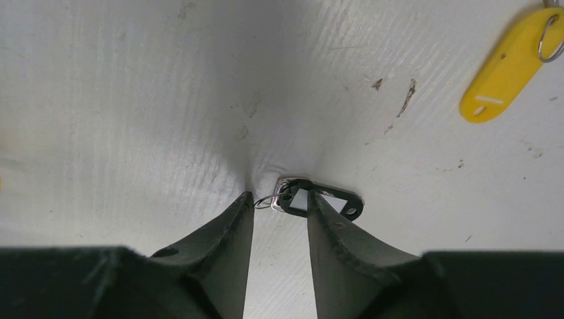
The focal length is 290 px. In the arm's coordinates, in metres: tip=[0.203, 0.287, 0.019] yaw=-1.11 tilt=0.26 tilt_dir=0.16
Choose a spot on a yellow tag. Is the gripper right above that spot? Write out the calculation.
Yellow tag: pixel (513, 63)
Where the gripper would land: (279, 195)
Error right in the image ≈ 0.094 m
Error up in the image ≈ 0.067 m
Image right, in the arm's axes = (cos(yaw), sin(yaw)) = (cos(-1.11), sin(-1.11)) = (0.445, -0.896)
Image up, in the arm's axes = (-sin(yaw), cos(yaw)) = (0.896, 0.445)
Move = error right * image right + error up * image up = 0.094 * (0.445, -0.896) + 0.067 * (0.896, 0.445) = (0.102, -0.054) m
Goal = tip + move = (0.203, 0.287) + (0.102, -0.054) = (0.305, 0.233) m
Length of the move = sqrt(0.102^2 + (-0.054)^2) = 0.115 m
Lined up (within 0.02 m)? 0.115 >= 0.02, so no
